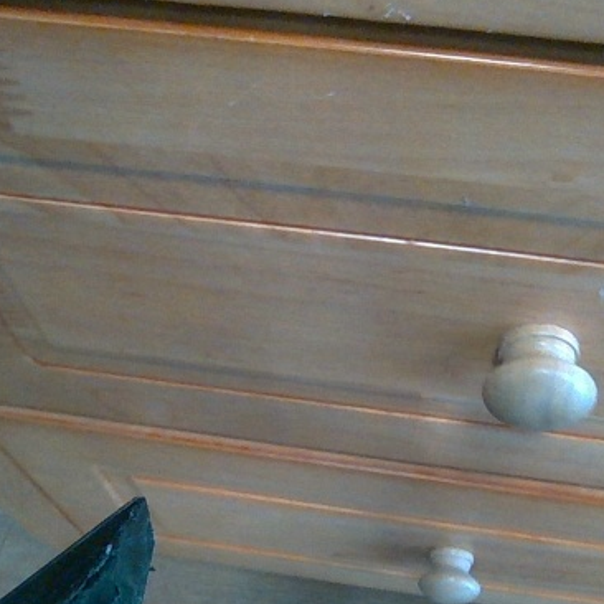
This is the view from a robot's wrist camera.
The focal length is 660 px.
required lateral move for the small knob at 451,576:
right
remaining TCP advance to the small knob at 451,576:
11.6 centimetres
